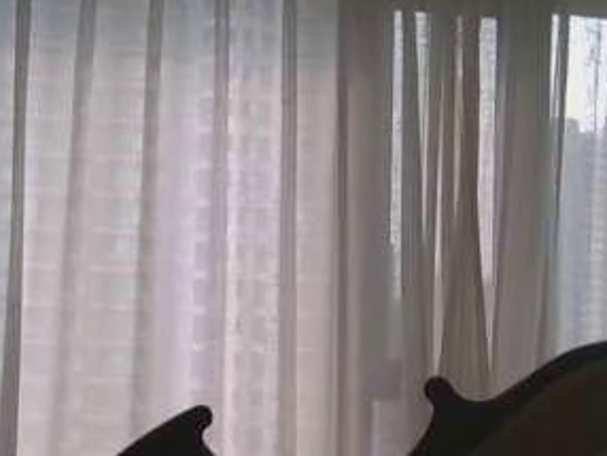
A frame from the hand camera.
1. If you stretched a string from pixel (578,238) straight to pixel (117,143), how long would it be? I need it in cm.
roughly 145.1 cm
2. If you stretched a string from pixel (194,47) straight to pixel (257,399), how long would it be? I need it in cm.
roughly 106.1 cm
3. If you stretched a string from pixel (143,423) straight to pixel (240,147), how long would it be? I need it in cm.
roughly 86.0 cm
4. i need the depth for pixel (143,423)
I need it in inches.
Looks like 92.7 in.
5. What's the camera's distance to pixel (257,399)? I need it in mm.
Around 2419 mm.
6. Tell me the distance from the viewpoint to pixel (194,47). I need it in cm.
Close to 255.7 cm.
